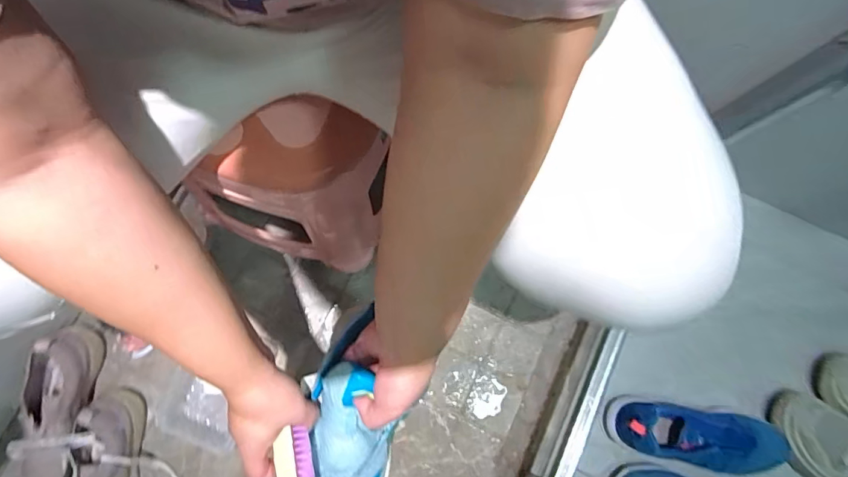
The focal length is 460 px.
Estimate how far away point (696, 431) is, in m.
0.683
